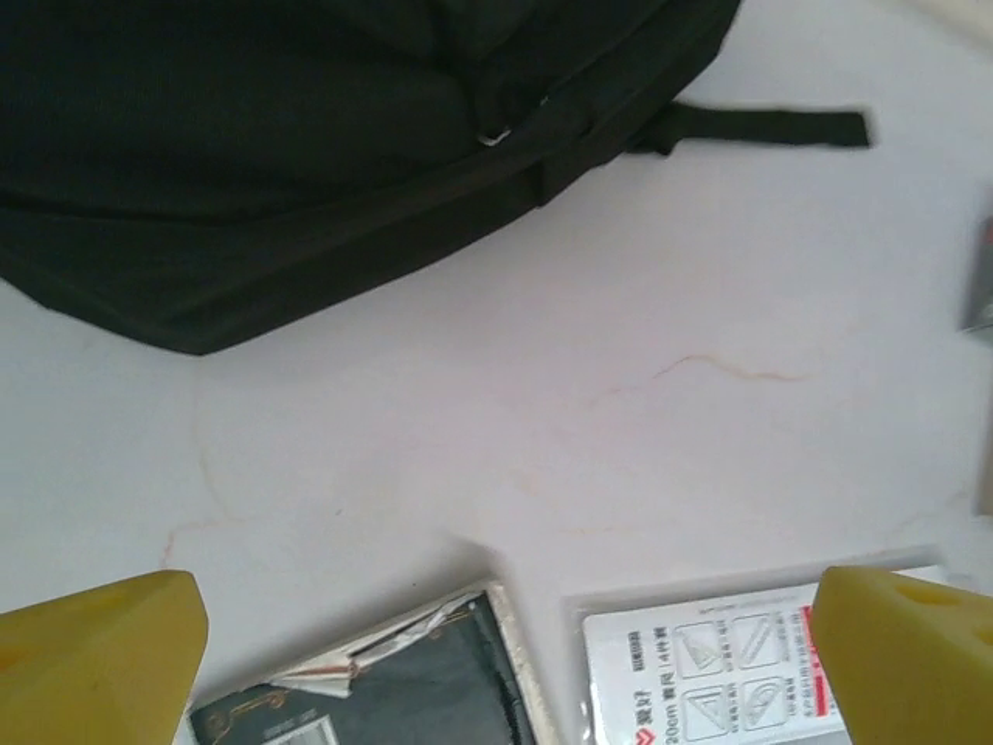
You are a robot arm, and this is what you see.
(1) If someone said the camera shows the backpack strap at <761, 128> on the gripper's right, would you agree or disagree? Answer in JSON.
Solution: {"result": "agree"}
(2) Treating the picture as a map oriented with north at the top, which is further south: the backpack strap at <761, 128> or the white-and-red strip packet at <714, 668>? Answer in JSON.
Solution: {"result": "the white-and-red strip packet"}
